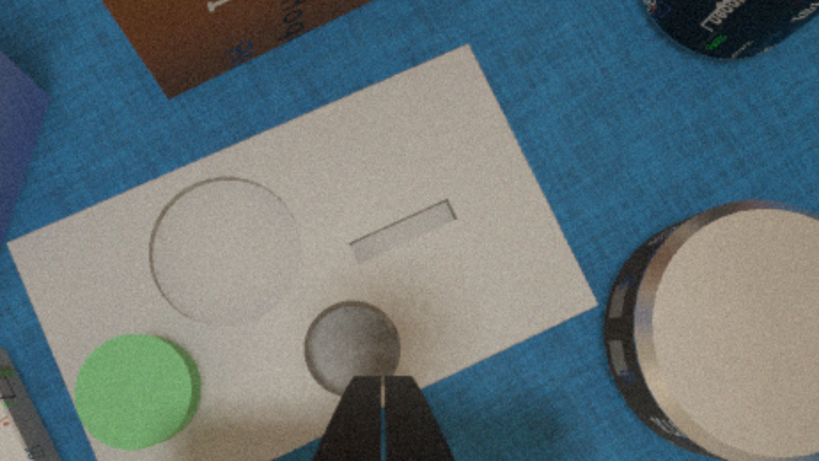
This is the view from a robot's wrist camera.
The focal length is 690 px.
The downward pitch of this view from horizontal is 78°.
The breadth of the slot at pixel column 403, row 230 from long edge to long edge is 0.7 centimetres.
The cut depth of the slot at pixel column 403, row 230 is 0.5 centimetres.
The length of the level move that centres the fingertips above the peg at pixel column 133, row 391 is 6.9 centimetres.
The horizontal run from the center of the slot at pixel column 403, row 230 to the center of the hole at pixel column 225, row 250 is 5.6 centimetres.
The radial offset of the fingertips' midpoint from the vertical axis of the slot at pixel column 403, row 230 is 4.9 centimetres.
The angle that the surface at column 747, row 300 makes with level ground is 0°.
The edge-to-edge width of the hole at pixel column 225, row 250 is 4.7 centimetres.
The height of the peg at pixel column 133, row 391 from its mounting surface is 1.4 centimetres.
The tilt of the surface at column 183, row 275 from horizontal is 0°.
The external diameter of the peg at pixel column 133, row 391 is 3.3 centimetres.
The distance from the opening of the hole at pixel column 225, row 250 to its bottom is 0.4 centimetres.
